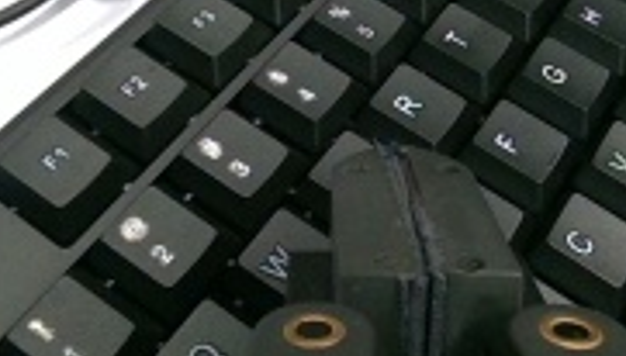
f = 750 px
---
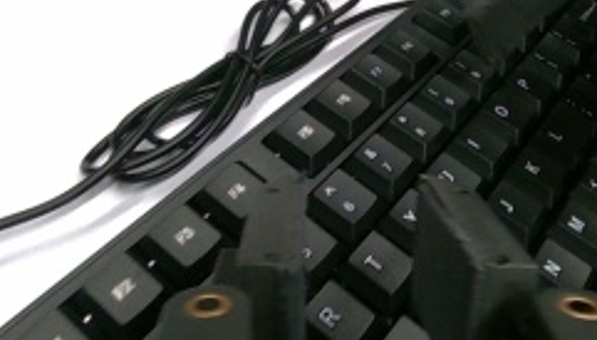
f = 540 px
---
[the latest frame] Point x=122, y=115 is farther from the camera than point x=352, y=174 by one inch.
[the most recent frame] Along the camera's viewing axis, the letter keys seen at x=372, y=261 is five inches out.
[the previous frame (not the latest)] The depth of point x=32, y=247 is five inches.
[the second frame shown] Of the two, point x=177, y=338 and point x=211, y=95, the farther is point x=211, y=95.
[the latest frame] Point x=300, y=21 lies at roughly nine inches from the camera.
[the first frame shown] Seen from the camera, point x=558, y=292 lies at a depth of five inches.
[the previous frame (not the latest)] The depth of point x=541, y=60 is six inches.
